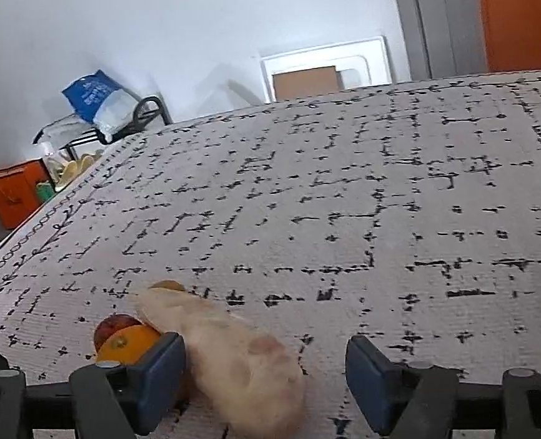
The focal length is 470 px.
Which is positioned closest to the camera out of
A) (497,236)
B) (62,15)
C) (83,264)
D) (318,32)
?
(497,236)

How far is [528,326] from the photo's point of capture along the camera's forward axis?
6.27 inches

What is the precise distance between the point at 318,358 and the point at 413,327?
4.1cm

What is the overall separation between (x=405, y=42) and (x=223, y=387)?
1.589 m

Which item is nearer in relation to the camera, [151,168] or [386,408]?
[386,408]

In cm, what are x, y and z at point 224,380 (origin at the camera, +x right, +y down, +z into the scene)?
(-1.4, 4.9, 13.7)

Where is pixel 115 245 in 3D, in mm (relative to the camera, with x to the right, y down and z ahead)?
(-105, 17, 304)

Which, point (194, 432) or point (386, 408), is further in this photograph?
point (194, 432)

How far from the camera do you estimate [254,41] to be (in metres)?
1.654

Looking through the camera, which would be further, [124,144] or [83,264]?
[124,144]

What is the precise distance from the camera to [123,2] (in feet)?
5.504

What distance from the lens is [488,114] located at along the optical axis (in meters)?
0.317

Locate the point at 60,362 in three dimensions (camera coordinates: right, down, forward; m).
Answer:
(-0.110, 0.075, 0.219)

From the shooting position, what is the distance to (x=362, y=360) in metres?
0.108

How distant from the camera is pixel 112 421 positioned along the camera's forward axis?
0.071m

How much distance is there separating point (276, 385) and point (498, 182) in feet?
0.582

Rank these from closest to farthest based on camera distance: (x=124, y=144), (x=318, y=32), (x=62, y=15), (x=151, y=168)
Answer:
1. (x=151, y=168)
2. (x=124, y=144)
3. (x=318, y=32)
4. (x=62, y=15)

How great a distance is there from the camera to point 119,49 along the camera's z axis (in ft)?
5.926

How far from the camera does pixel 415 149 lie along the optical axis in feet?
0.994

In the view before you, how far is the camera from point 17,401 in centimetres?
7.3

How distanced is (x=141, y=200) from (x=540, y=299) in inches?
11.51

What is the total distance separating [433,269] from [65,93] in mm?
1821

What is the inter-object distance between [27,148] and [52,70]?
49.8 centimetres
